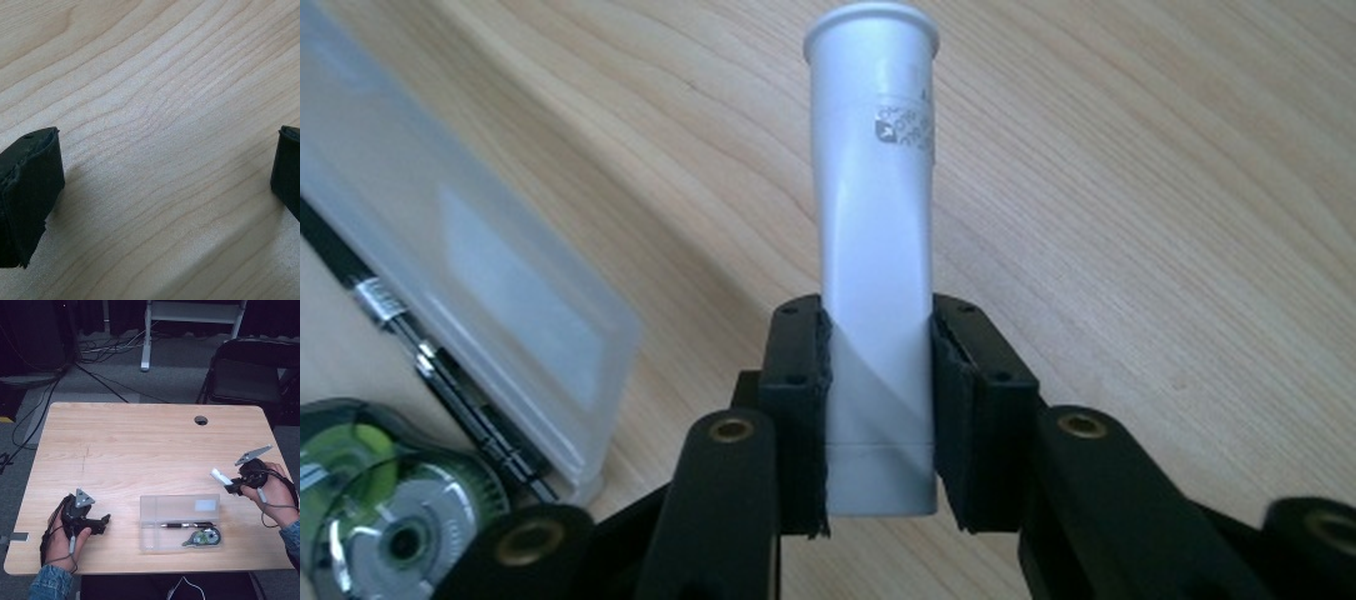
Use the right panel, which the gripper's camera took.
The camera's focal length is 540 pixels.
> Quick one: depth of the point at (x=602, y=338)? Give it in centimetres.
Maybe 17 centimetres.
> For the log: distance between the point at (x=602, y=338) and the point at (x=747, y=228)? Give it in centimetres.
Close to 6 centimetres.
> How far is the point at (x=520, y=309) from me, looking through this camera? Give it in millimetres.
The depth is 174 millimetres.
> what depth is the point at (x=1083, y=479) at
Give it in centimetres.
About 6 centimetres.
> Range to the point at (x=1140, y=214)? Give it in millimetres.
It's about 181 millimetres away.
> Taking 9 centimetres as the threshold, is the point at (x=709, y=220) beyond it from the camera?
Yep
